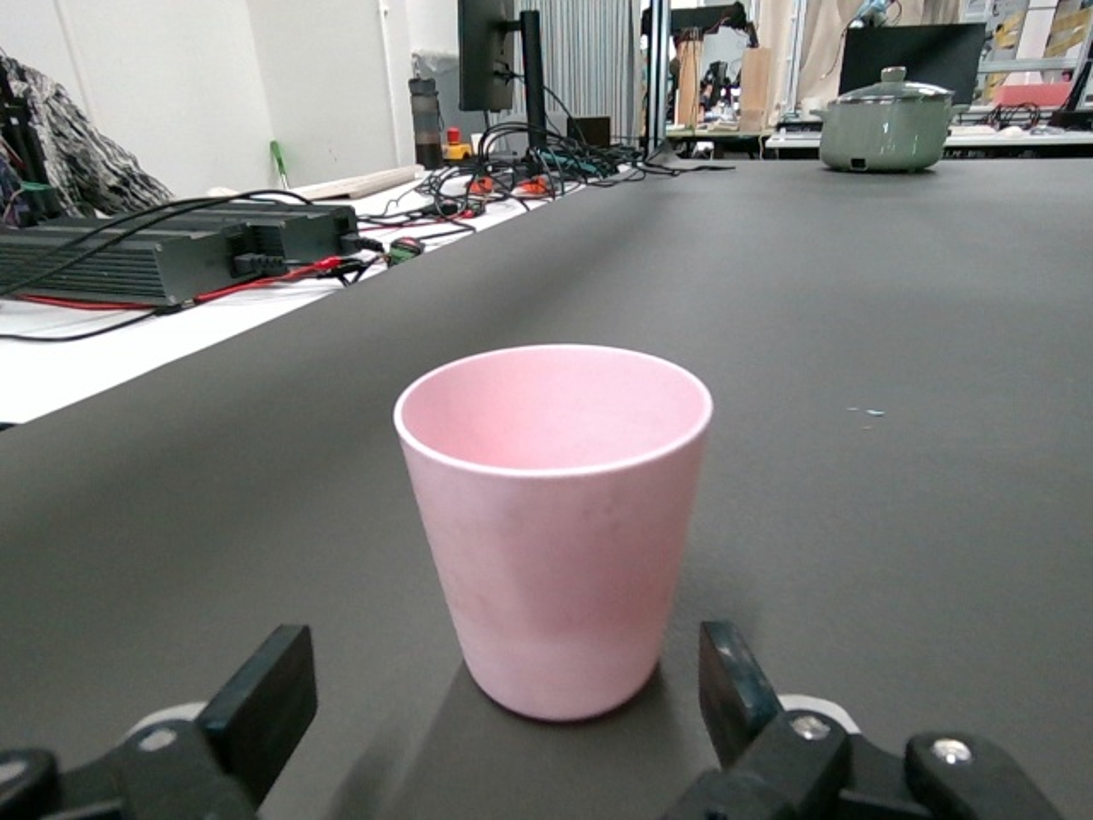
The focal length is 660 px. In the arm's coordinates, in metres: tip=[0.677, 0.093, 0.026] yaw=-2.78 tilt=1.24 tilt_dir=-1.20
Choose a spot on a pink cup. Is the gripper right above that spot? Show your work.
Pink cup: pixel (555, 521)
Where the gripper would land: (510, 667)
Error right in the picture ≈ 0.014 m
Error up in the picture ≈ -0.008 m (measured in the arm's xy plane; from this camera angle, the point appears above the landing spot)
Picture right, in the arm's axes = (cos(yaw), sin(yaw)) = (cos(-2.78), sin(-2.78)) = (-0.935, -0.354)
Picture up, in the arm's axes = (-sin(yaw), cos(yaw)) = (0.354, -0.935)
Move = error right × picture right + error up × picture up = 0.014 × (-0.935, -0.354) + (-0.008) × (0.354, -0.935) = (-0.016, 0.003) m
Target = tip + move = (0.677, 0.093) + (-0.016, 0.003) = (0.661, 0.096) m
Distance to move = √((-0.016)² + 0.003²) = 0.016 m
Lined up (within 0.02 m)? 0.016 < 0.02, so yes
